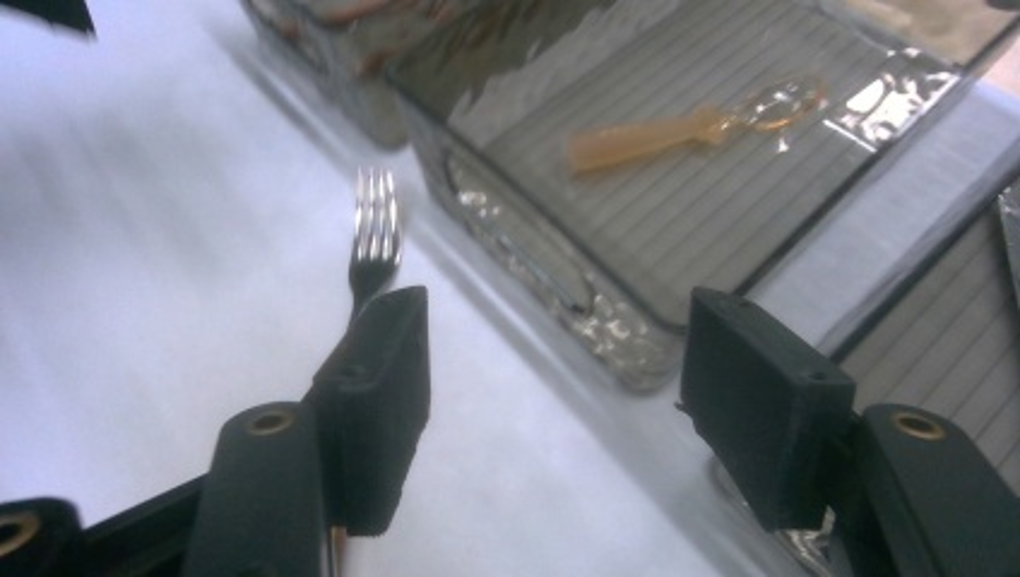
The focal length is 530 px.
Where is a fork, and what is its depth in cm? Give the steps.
Position in the image: (376, 219)
Opposite edges: (352, 245), (400, 245)
Size in the image = 400 - 352 = 48 px
Physical size ≈ 2.4 cm
Distance from the camera = focal length · physical size / size in the image = 530 · 2.4 / 48 = 26.5 cm
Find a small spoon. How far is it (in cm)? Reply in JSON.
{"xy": [605, 147], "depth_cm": 25.5}
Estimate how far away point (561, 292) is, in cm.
20.1
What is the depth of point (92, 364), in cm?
23.8
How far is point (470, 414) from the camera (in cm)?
21.6
